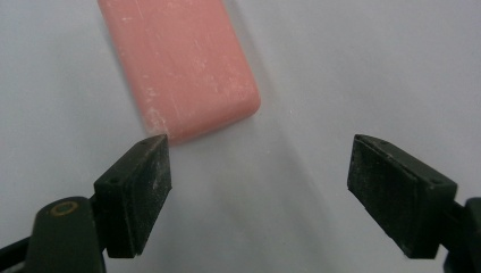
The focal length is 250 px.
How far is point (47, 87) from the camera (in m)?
0.122
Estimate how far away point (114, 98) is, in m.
0.125
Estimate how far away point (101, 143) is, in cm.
12.2
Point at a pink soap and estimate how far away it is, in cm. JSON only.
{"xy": [190, 76], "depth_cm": 10.3}
